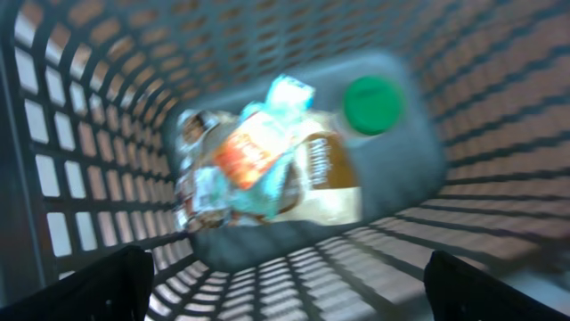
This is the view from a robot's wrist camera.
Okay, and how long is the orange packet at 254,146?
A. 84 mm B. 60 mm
A
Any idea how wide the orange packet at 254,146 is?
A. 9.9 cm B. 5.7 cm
B
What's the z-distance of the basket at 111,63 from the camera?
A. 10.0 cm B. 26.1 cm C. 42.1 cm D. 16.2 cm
B
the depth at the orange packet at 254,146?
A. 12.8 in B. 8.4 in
A
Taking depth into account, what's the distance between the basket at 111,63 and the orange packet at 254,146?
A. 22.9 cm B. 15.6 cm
B
